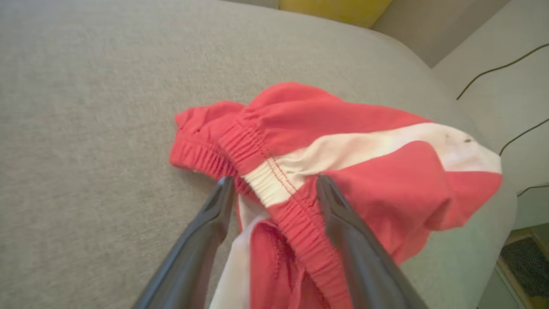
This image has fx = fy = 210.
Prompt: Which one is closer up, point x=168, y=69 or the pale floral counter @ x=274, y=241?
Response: not in the image

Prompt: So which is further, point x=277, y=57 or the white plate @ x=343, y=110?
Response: no white plate visible

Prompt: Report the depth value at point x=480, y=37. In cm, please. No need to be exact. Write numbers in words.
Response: sixty-three centimetres

